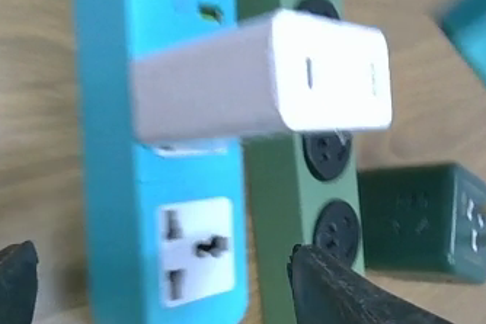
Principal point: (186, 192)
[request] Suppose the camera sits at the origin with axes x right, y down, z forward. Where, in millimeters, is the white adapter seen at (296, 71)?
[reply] (27, -29, 138)
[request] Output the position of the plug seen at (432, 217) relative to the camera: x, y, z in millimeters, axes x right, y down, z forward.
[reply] (121, 12, 278)
